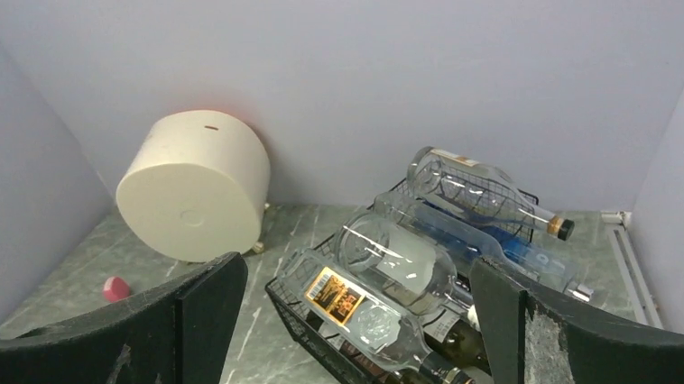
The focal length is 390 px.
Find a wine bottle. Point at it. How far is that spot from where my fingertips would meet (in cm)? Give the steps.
Where the fingertips would meet: pixel (357, 263), depth ≈ 14.9 cm
Wine bottle: pixel (380, 328), depth ≈ 42.0 cm
Ahead = object depth - fingertip depth = 42.0 - 14.9 = 27.1 cm
Right of the fingertips ≈ 1.4 cm
Down from the fingertips ≈ 10.4 cm
Straight-line distance = sqrt(ahead^2 + right^2 + down^2) = sqrt(27.1^2 + 1.4^2 + 10.4^2) = 29.1 cm
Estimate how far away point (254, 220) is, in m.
0.70
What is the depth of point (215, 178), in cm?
62.3
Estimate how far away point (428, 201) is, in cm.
63.4
